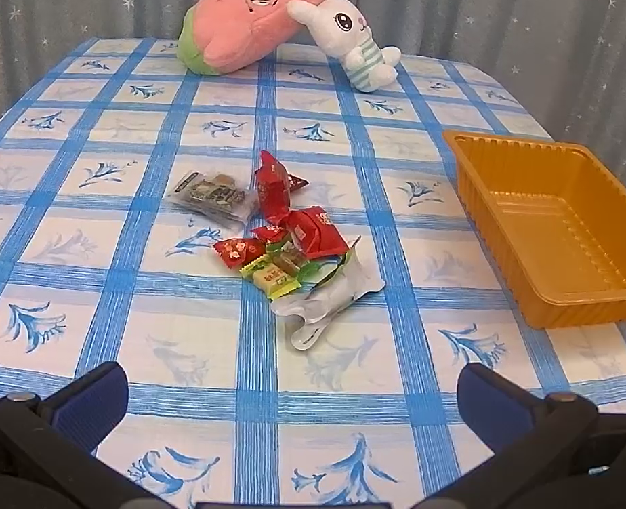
Report the depth value at the spot at pixel [358, 488].
A: 29.5 cm B: 47.4 cm

A

Identify the one closer to the camera: the spot at pixel [241, 196] or the spot at pixel [357, 184].
A: the spot at pixel [241, 196] B: the spot at pixel [357, 184]

A

At what distance from the camera does the spot at pixel [20, 91] appear?
A: 400.3 cm B: 196.3 cm C: 96.3 cm D: 816.3 cm

C

